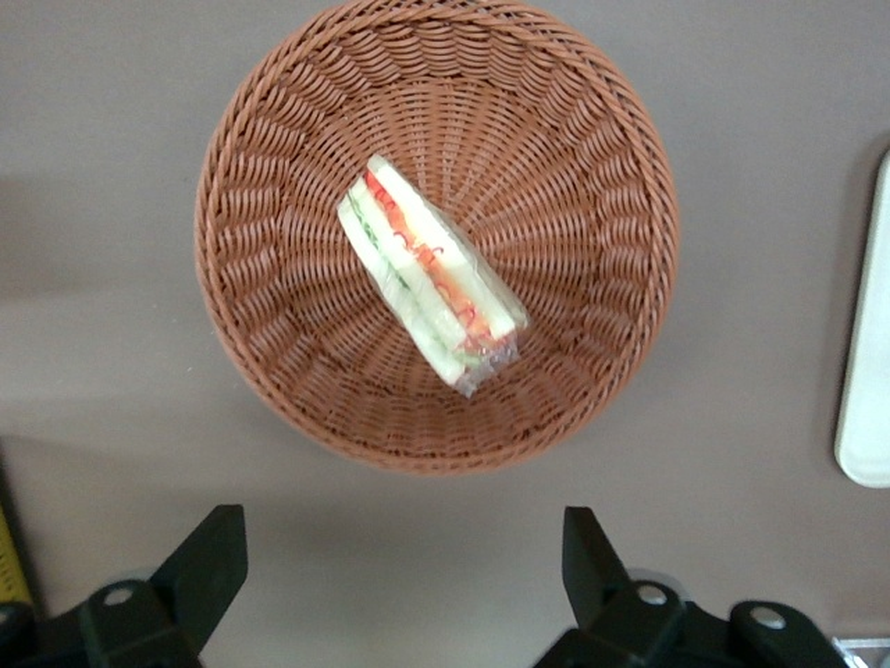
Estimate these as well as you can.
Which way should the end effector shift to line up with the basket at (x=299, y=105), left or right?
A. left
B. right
A.
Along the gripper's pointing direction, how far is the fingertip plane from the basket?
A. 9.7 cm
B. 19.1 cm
B.
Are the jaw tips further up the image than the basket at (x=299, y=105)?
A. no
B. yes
A.
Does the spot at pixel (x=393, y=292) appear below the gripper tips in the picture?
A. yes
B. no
B.
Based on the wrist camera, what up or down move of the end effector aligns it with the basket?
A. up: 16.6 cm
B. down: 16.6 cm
A.
